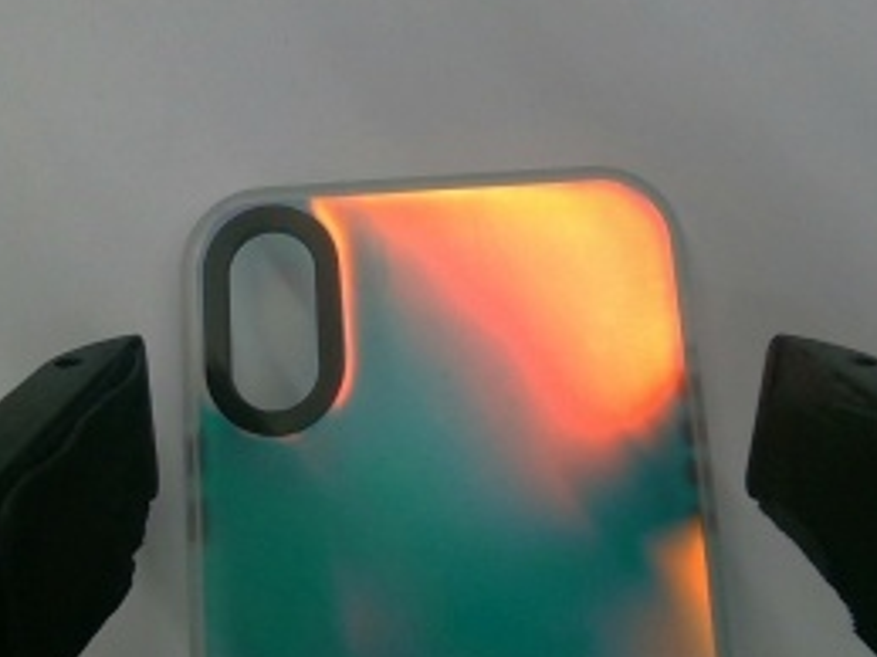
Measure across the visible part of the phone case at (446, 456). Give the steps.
Physical span ≈ 7.1 cm
Endpoints: (193, 462), (700, 450)
Span in the image = sqrt((700 - 193)^2 + (462 - 450)^2) = 507 px
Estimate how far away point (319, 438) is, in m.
0.096
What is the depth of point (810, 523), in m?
0.083
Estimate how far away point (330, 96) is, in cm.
12.2
